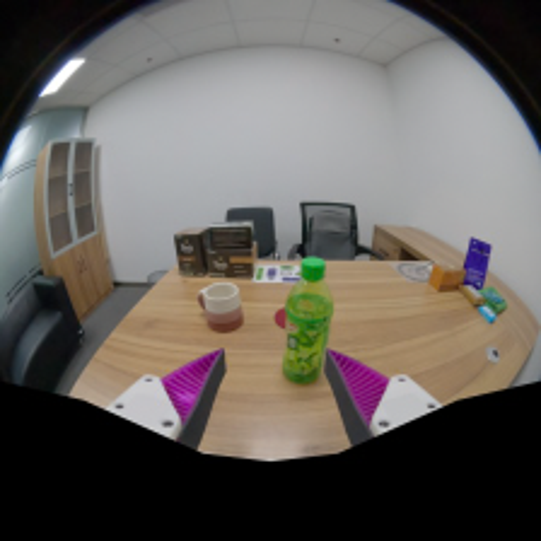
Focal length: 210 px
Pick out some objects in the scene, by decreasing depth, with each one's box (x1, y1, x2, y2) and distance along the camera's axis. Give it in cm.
- black mesh office chair: [225, 208, 280, 258]; 165.4 cm
- black mesh office chair: [287, 203, 384, 261]; 137.2 cm
- wooden cabinet: [372, 225, 425, 261]; 134.8 cm
- dark brown box: [205, 242, 258, 278]; 64.5 cm
- dark brown box: [174, 227, 208, 275]; 62.9 cm
- dark brown box: [208, 220, 254, 251]; 61.4 cm
- orange box: [430, 263, 466, 292]; 51.2 cm
- white and pink mug: [198, 283, 244, 333]; 40.3 cm
- green plastic bottle: [283, 258, 333, 384]; 24.7 cm

